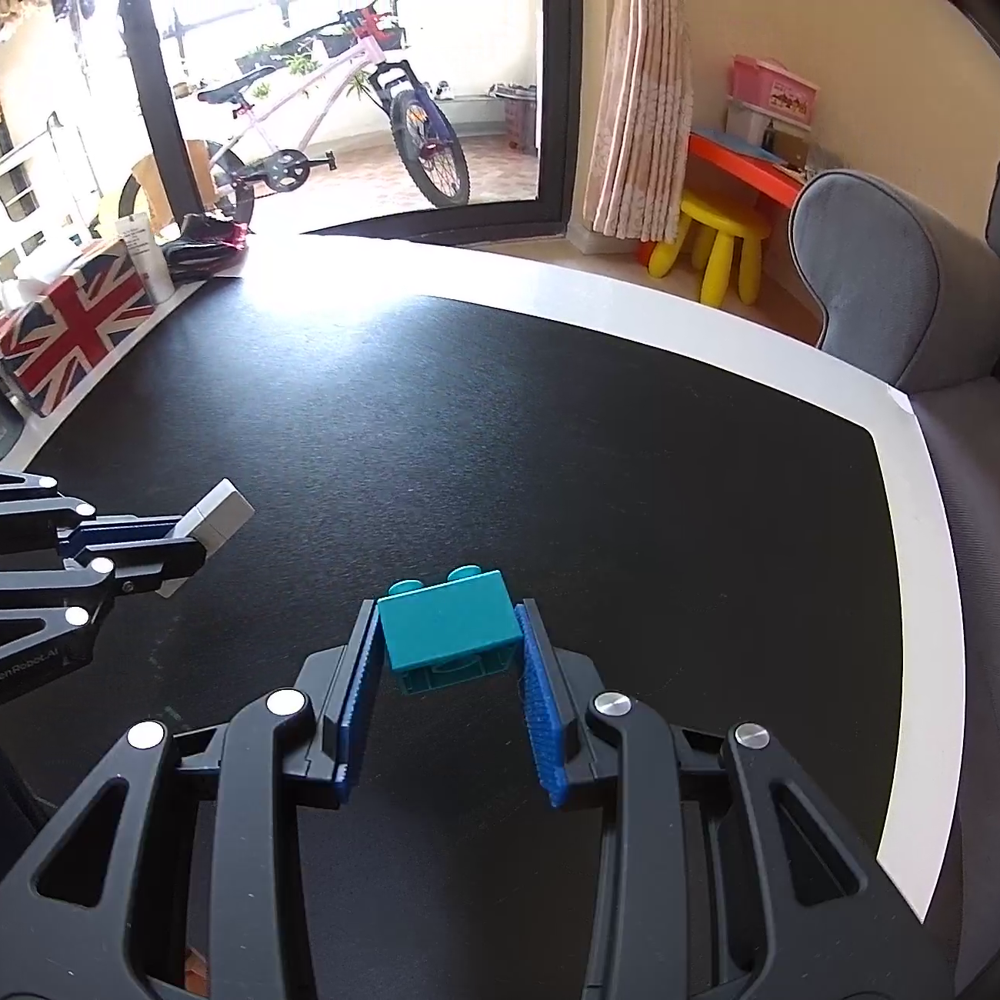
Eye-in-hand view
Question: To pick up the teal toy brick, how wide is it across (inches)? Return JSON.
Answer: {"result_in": 1.2}

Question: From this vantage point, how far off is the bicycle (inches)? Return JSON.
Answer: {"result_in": 46.3}

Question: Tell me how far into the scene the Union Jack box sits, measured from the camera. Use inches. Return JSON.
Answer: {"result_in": 12.5}

